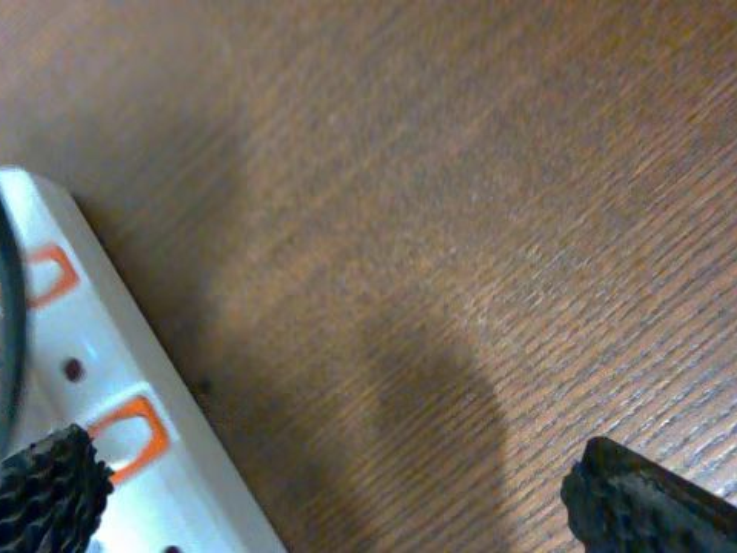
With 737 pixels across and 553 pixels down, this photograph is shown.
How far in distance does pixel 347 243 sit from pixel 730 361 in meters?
0.097

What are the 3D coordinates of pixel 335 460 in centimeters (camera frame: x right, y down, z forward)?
(-0.9, 4.8, 13.1)

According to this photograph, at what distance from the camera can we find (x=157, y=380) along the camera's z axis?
12.9 centimetres

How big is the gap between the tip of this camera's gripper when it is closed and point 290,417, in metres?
0.045

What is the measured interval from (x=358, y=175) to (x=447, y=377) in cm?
6.3

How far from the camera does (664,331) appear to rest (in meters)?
0.122

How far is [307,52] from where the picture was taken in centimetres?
16.1

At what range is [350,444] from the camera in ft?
0.431

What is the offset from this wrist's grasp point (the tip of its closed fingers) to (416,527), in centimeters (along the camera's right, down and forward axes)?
(1.7, 2.8, 2.9)

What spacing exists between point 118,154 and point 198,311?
6.7 cm

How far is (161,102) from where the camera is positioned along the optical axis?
170mm

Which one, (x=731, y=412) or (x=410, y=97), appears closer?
(x=731, y=412)

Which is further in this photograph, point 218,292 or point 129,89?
point 129,89

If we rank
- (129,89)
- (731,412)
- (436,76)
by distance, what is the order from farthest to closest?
1. (129,89)
2. (436,76)
3. (731,412)

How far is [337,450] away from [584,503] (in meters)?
0.061

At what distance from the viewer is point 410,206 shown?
142 millimetres

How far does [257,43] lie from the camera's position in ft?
0.546

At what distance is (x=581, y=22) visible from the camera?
0.143m

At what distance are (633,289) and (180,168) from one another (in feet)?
0.453

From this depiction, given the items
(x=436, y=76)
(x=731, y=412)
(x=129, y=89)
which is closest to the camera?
(x=731, y=412)

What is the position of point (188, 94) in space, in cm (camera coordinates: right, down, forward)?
(-6.2, -6.3, 16.8)

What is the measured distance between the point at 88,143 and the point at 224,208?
2.52 inches

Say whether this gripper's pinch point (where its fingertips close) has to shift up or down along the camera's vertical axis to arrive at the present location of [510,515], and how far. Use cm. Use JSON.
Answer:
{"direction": "down", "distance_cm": 2.2}

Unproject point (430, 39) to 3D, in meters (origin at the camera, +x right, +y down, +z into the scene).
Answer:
(0.019, -0.072, 0.152)

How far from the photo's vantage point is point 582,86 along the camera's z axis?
139 mm

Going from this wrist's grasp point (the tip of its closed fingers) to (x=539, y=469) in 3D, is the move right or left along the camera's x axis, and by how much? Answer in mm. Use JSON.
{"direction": "right", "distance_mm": 46}
